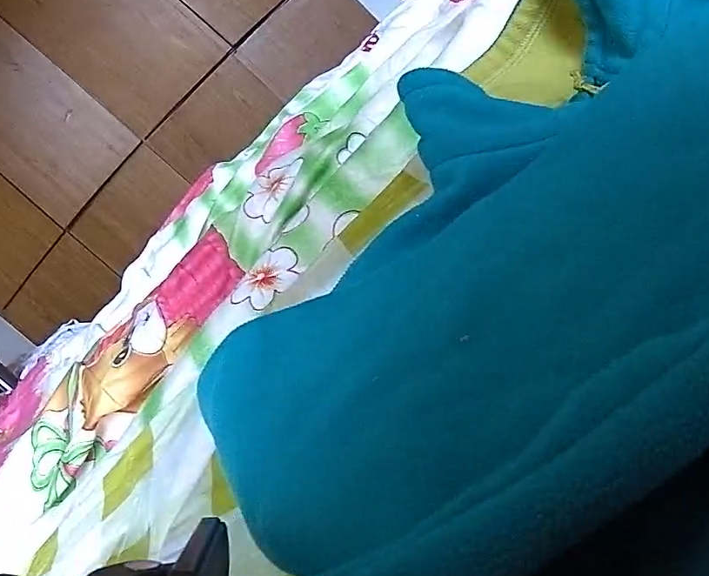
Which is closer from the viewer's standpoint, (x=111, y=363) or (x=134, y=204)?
(x=111, y=363)

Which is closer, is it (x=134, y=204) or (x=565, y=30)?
(x=565, y=30)

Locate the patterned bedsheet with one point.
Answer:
(133, 390)

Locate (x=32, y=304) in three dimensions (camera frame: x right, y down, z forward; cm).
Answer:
(-113.0, 3.3, 209.6)

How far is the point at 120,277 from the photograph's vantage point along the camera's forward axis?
83.53 inches

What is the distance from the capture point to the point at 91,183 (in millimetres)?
2006

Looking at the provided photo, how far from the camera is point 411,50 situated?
0.506 meters

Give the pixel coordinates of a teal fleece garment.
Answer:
(592, 321)

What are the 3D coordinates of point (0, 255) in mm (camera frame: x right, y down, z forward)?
(-1220, -148, 2022)

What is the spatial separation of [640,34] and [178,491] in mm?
292

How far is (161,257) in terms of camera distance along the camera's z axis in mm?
784

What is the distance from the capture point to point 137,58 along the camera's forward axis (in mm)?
1906

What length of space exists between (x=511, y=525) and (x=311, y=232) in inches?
13.17

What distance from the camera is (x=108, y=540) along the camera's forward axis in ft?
1.035

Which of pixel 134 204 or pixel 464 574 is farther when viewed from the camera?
pixel 134 204

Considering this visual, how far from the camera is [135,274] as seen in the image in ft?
2.575

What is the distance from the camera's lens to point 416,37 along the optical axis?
522 millimetres

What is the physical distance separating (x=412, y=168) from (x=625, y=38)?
0.500 ft

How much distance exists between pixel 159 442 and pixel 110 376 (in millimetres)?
143
